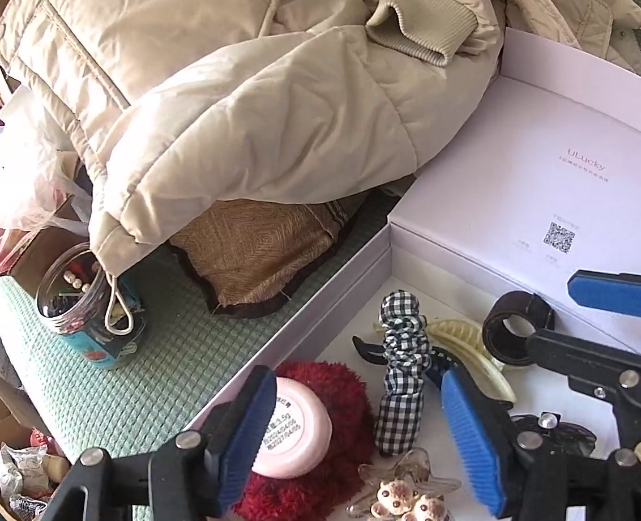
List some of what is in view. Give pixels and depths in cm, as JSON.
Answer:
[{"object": "pink jar", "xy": [295, 436], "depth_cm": 14.4}, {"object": "white box", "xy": [307, 312], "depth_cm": 20.7}, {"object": "checked scrunchie", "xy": [402, 371], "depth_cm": 18.4}, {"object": "red fluffy scrunchie", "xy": [332, 473], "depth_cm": 15.8}]

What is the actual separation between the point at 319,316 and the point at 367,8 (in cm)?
23.8

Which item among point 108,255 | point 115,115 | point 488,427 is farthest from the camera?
point 115,115

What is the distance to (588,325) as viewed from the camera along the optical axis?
0.162m

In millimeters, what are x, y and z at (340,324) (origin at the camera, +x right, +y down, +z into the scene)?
(14, 45, 242)

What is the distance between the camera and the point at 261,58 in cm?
16.7

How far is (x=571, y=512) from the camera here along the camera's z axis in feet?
0.429

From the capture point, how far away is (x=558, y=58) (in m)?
0.234

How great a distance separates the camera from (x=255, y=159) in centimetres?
17.5

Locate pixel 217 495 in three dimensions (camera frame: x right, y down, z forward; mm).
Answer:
(-24, 50, 61)

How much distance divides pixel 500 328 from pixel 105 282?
27.3 cm

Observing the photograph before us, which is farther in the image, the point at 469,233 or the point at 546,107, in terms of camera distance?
the point at 546,107

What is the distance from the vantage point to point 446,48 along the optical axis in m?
0.202

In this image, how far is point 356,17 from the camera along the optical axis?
211mm

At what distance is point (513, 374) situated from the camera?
0.204m

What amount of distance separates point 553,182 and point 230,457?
262 millimetres

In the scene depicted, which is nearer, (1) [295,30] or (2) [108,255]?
(2) [108,255]

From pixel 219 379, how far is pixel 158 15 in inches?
10.40
